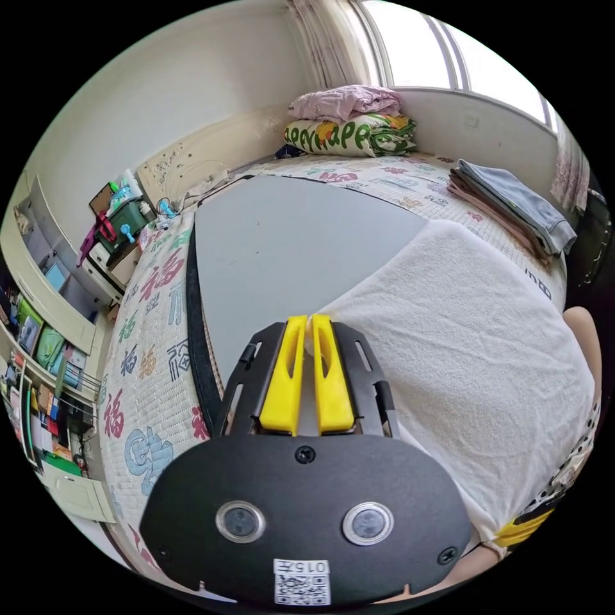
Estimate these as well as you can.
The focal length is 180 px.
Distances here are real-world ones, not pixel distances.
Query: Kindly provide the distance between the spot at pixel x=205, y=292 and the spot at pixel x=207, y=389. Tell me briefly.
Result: approx 230 millimetres
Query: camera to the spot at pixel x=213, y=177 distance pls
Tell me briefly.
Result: 1421 millimetres.
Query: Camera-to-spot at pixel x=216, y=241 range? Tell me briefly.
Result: Somewhere near 532 millimetres.
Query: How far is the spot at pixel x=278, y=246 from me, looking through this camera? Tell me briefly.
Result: Roughly 410 millimetres from the viewpoint.
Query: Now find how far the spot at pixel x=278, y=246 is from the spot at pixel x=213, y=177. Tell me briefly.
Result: That's roughly 1883 millimetres.
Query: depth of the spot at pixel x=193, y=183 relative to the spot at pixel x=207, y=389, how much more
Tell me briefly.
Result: 1233 millimetres.
